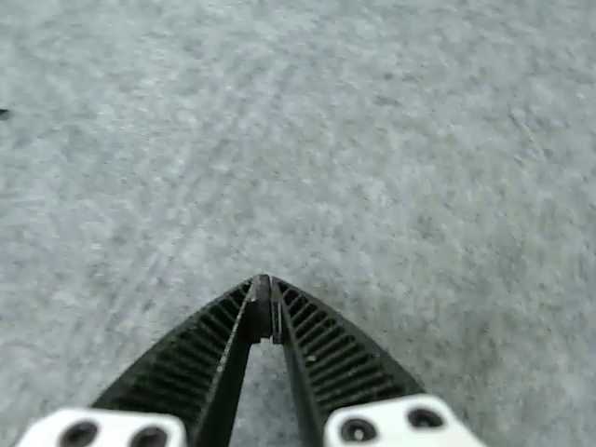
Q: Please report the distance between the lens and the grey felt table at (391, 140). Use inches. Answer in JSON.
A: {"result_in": 7.1}
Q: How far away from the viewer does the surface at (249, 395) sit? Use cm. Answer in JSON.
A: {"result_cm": 14.7}
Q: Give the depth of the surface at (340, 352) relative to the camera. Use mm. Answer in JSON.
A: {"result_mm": 92}
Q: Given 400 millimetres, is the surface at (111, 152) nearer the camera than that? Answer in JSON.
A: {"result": true}
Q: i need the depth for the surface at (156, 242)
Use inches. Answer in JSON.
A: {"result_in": 6.4}
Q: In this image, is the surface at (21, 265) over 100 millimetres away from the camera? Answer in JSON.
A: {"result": true}
